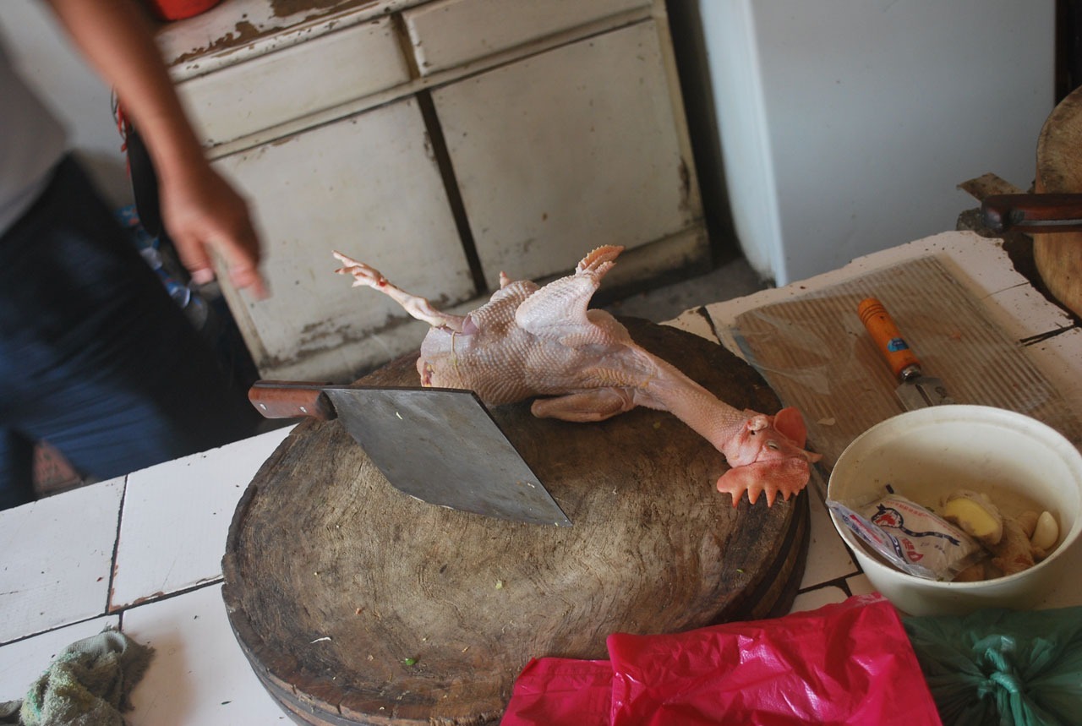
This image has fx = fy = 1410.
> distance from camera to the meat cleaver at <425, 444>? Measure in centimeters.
118.1
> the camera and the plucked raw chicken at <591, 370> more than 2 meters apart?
no
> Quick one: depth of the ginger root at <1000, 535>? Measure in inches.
43.4
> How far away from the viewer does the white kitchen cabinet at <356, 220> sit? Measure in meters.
2.034
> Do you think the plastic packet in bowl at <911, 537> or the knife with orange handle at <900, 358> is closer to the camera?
plastic packet in bowl
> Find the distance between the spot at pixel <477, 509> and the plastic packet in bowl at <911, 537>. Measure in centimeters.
36.3
